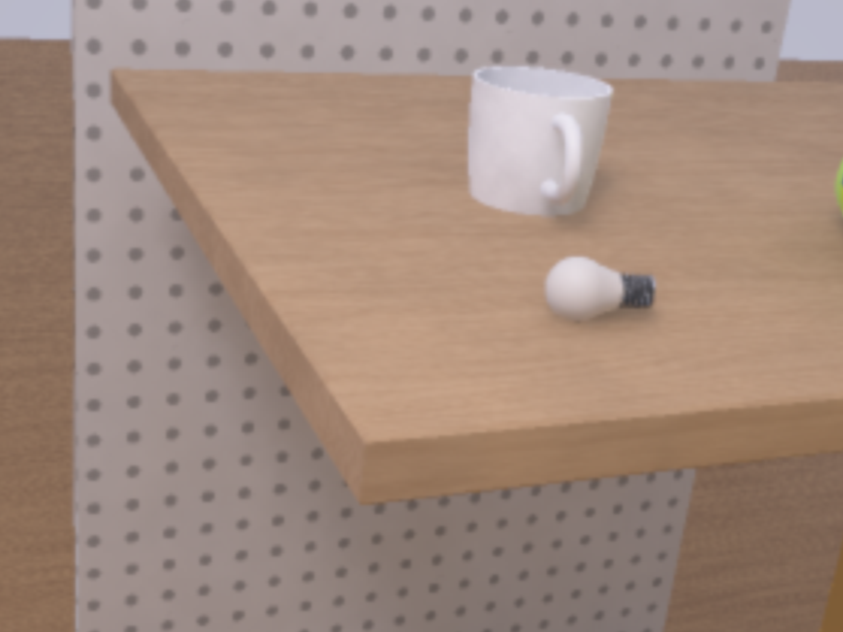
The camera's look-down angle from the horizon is 22 degrees.
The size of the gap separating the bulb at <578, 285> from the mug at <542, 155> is 4 inches.
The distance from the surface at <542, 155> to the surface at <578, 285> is 7 inches.
